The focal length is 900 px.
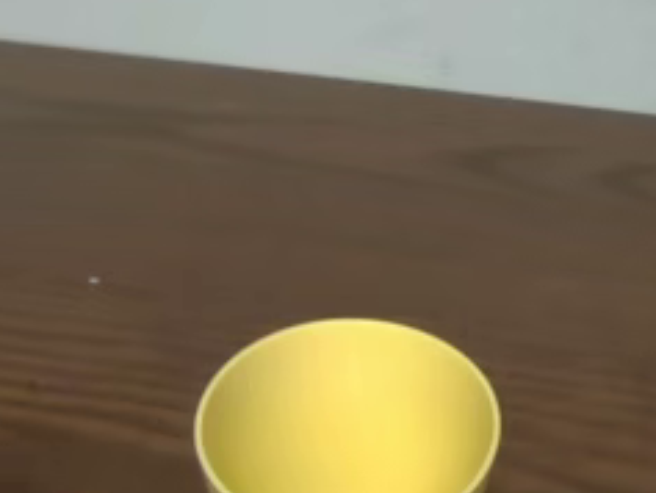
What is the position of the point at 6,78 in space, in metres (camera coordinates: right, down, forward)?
(-0.194, -0.105, 0.610)

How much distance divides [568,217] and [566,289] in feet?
0.226

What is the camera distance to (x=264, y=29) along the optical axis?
61.3 centimetres

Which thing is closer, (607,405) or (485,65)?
(607,405)

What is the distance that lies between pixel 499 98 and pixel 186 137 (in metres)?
0.203

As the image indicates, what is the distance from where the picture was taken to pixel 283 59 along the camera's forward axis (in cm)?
62.0

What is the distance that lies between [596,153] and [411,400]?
322 millimetres

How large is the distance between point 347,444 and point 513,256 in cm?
19.4

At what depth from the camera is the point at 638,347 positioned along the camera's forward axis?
376 mm

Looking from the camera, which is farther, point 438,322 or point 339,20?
point 339,20

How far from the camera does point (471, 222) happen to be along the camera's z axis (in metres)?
0.464

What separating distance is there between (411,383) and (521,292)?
17.2cm

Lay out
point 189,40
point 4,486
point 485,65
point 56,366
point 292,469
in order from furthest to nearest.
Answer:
point 189,40 → point 485,65 → point 56,366 → point 4,486 → point 292,469

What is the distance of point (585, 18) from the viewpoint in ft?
1.805

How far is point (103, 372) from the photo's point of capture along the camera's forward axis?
373 mm

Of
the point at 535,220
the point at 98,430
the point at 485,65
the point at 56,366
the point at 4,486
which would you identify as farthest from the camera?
the point at 485,65

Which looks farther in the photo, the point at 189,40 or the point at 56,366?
the point at 189,40

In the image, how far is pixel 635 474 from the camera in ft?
1.034

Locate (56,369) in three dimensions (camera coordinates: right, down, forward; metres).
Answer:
(-0.101, 0.047, 0.375)

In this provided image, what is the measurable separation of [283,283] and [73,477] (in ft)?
0.425

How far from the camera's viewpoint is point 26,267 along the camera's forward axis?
1.425 ft

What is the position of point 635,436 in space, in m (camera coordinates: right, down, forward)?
(0.118, 0.074, 0.333)

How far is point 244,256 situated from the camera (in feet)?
1.447
